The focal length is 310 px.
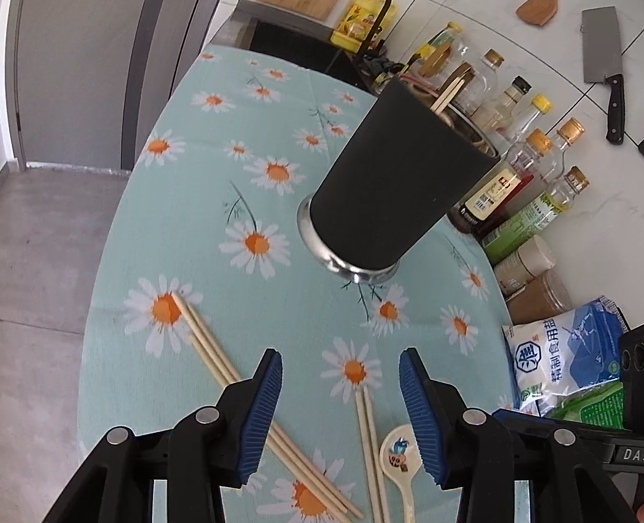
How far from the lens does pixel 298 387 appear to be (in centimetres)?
20.8

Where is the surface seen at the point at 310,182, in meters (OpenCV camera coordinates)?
(-0.013, -0.089, 0.348)

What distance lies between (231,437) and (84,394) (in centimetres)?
14.4

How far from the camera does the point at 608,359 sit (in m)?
0.24

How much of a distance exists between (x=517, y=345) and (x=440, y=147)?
10.77 inches

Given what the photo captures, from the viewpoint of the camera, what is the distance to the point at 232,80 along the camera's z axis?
423mm

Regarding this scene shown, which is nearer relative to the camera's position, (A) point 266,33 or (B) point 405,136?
(B) point 405,136

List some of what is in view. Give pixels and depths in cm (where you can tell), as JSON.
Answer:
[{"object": "cream ceramic spoon", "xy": [402, 468], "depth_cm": 19.5}, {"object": "black utensil cup", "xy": [392, 187], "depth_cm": 22.3}, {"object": "daisy tablecloth", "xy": [259, 182], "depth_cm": 31.2}, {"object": "salt bag", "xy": [565, 356], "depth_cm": 28.9}, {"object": "sink", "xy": [300, 45], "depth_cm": 85.0}, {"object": "floor", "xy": [9, 294]}]

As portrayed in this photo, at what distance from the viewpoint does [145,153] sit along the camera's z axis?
268 millimetres

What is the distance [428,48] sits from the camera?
1.967 feet

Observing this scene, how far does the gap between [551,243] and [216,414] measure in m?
0.50

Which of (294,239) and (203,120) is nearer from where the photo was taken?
(294,239)

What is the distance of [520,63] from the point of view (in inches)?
17.30

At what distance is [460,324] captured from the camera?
1.059 feet

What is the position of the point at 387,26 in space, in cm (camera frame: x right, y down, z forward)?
(20.2, -79.7, 82.7)

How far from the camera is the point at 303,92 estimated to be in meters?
0.50

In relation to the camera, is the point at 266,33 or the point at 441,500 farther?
the point at 266,33

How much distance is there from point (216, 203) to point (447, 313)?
26.4 cm
